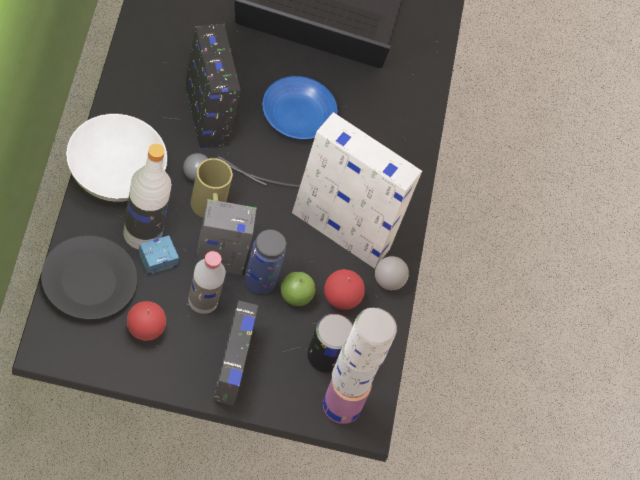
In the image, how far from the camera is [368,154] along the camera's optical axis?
10.565 feet

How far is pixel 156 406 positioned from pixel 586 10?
2.213 m

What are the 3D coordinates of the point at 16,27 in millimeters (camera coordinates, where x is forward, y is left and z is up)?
(3272, 575, 402)

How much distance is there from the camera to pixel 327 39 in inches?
140.87

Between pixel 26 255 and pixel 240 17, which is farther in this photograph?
pixel 26 255

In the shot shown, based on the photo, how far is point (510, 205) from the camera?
453.7cm

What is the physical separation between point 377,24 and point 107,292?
0.888 metres

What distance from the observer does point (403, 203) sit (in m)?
3.261

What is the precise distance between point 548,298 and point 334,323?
1296mm

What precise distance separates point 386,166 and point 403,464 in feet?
3.680

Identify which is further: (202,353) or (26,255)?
(26,255)

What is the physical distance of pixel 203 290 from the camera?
10.670 ft

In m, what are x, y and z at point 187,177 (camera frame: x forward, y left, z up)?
(3.457, 0.265, 0.125)

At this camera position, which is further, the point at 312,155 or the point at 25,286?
the point at 25,286

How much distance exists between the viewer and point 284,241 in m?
3.262

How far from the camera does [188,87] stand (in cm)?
355.8

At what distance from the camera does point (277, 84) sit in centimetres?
360.1

